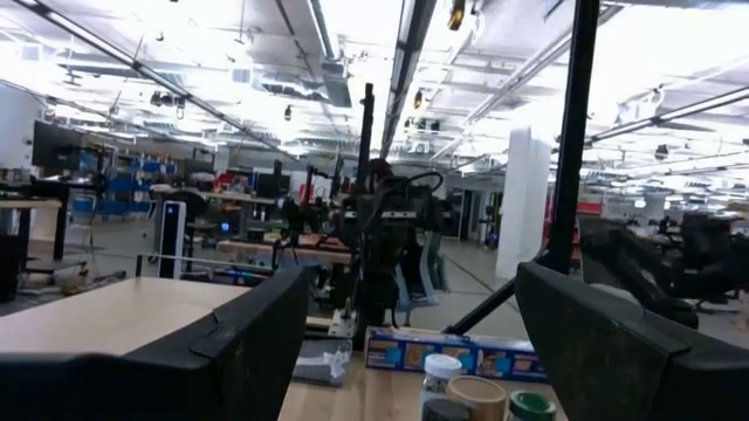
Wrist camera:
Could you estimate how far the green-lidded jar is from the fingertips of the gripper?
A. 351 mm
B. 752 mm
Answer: A.
